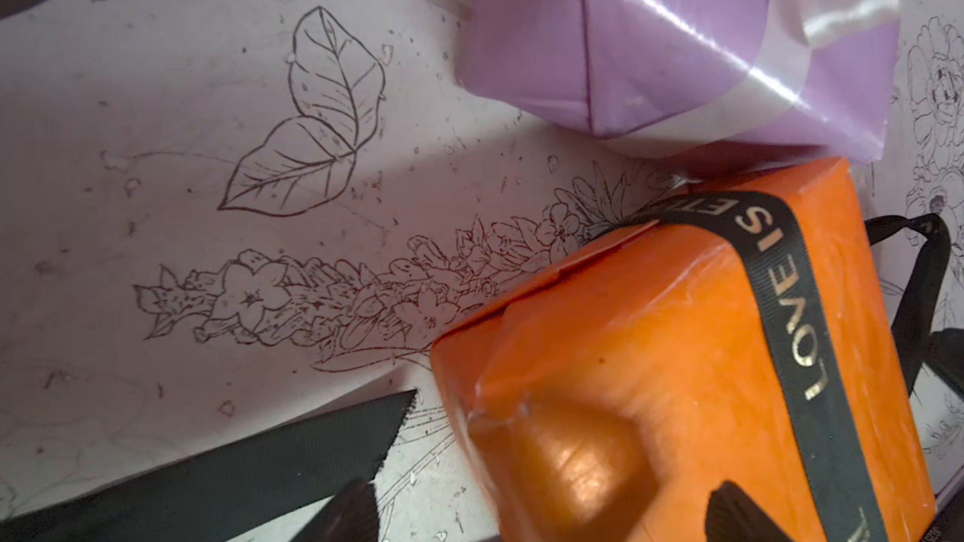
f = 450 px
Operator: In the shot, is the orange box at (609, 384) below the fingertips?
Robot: No.
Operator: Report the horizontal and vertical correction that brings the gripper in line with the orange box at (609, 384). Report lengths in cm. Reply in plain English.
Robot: 1.4 cm right and 1.9 cm up to line up with the orange box at (609, 384).
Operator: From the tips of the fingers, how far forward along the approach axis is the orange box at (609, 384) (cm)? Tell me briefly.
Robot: Approximately 1.4 cm.
